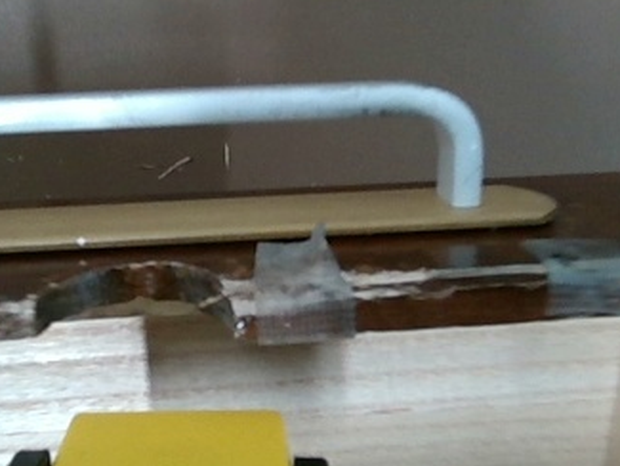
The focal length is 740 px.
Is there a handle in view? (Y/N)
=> Y
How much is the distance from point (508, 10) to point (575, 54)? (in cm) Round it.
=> 4 cm
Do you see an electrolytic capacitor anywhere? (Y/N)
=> N
